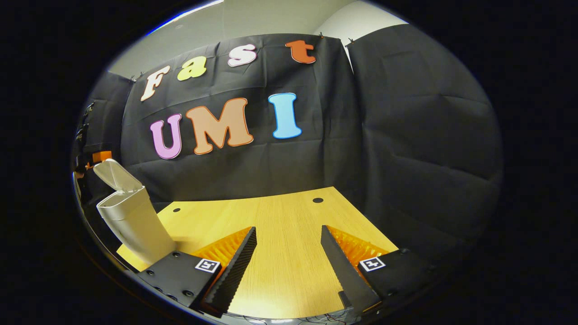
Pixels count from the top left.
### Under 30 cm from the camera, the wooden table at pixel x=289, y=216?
no

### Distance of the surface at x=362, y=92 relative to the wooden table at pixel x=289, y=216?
95.4 cm

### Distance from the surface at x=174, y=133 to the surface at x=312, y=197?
96.2 cm

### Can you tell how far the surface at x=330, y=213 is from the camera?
64.6 cm

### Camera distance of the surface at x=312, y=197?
84.6 cm

